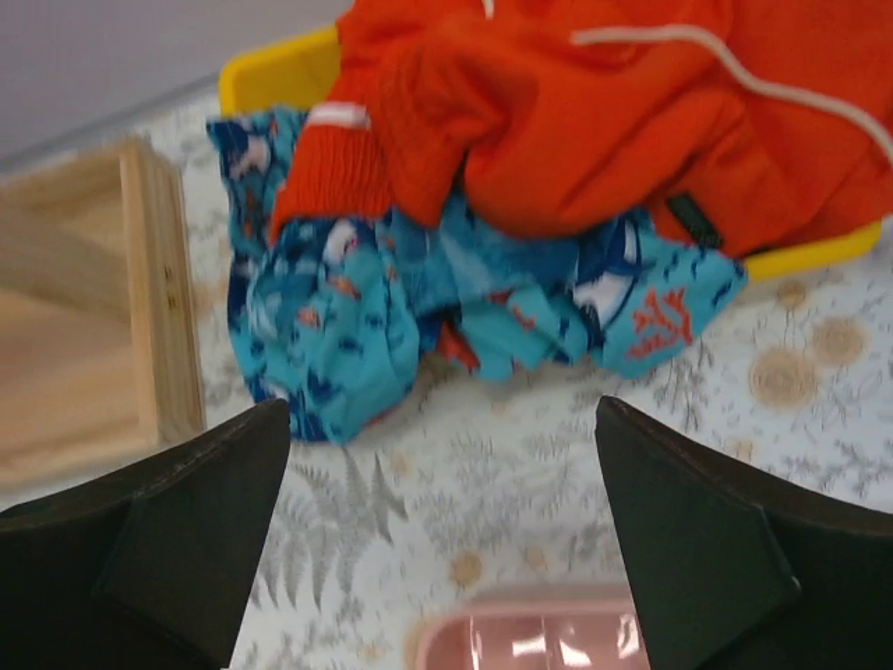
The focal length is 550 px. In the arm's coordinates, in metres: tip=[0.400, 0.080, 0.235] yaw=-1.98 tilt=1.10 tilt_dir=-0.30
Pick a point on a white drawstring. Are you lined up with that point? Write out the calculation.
White drawstring: at (621, 34)
Going straight down, the gripper lands at: (513, 442)
Gap right in the picture ≈ 0.072 m
Gap up in the picture ≈ 0.212 m
Picture right, in the arm's axes = (cos(yaw), sin(yaw)) = (cos(-1.98), sin(-1.98)) = (-0.398, -0.917)
Picture up, in the arm's axes = (-sin(yaw), cos(yaw)) = (0.917, -0.398)
Move = gap right × picture right + gap up × picture up = 0.072 × (-0.398, -0.917) + 0.212 × (0.917, -0.398) = (0.166, -0.150) m
Target = tip + move = (0.400, 0.080) + (0.166, -0.150) = (0.566, -0.070) m
Distance to move = √(0.166² + (-0.150)²) = 0.224 m
Lined up (within 0.02 m)? 0.224 ≥ 0.02, so no
